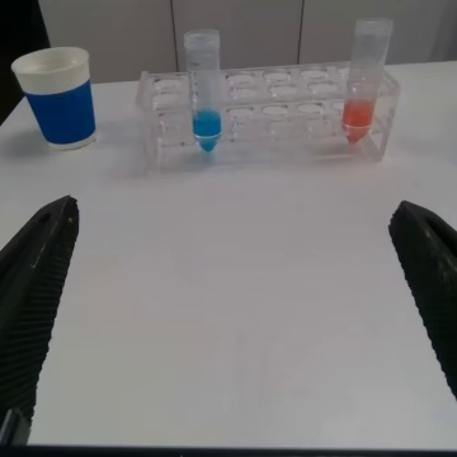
Side to side, the width of the cup at pixel column 64, row 121 is about 6.3 cm.
The object referred to as the cup at pixel column 64, row 121 is roughly 10.9 cm long.
The distance between the lens and the cup at pixel column 64, row 121 is 43.5 cm.
